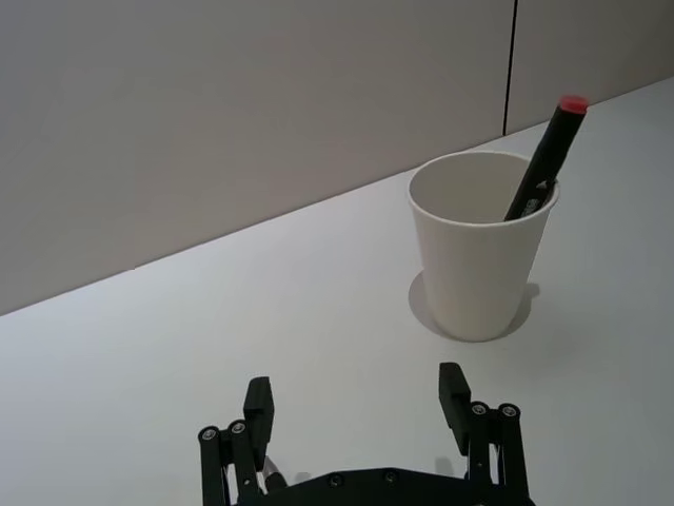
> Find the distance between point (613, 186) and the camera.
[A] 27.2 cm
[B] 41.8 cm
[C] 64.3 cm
[B] 41.8 cm
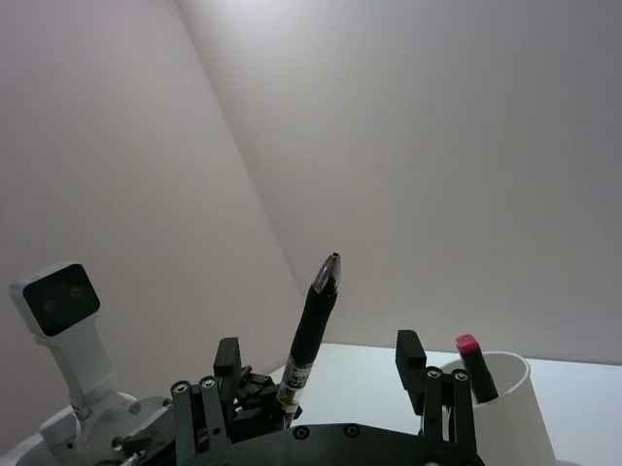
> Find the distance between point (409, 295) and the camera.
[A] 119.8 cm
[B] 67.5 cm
[B] 67.5 cm
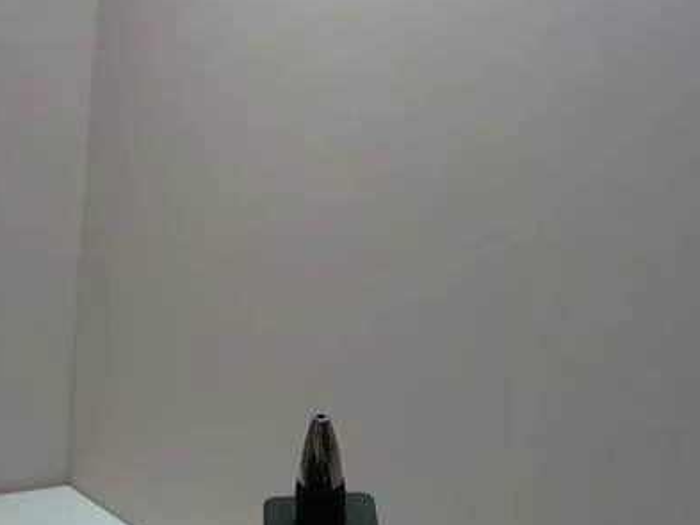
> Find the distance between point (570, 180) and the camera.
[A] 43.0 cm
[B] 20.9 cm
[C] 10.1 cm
[A] 43.0 cm
